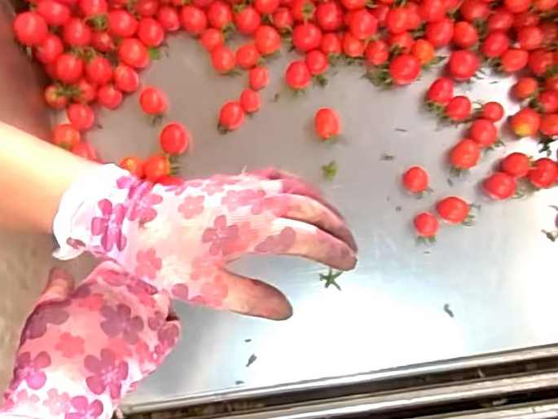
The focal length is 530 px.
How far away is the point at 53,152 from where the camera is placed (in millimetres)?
351

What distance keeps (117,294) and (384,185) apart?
11.95 inches

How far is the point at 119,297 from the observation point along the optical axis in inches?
15.27

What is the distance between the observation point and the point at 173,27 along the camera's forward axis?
1.892ft

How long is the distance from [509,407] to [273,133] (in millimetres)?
389

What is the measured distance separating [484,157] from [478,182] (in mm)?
28

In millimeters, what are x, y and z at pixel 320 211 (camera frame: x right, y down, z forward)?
(27, 1, 348)

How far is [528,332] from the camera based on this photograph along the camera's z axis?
54.9 cm

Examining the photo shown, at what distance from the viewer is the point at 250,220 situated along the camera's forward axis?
0.324 m

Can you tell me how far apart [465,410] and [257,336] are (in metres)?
0.235

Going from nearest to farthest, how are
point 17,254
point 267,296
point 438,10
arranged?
point 267,296 → point 17,254 → point 438,10

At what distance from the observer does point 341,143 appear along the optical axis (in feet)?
1.889

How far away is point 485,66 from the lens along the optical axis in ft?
1.864

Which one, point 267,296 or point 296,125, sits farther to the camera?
point 296,125

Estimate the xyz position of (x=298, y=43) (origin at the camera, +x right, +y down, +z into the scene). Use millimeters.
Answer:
(21, -176, 565)

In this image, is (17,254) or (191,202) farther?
(17,254)

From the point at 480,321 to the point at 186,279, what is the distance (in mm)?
367

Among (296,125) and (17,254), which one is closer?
(17,254)

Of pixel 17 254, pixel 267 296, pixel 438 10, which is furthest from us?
pixel 438 10

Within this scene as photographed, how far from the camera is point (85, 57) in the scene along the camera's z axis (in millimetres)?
555

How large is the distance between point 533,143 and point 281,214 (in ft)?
1.194

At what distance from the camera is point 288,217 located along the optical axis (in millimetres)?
335

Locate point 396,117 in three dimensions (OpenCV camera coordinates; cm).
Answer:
(12.8, -10.0, 57.4)
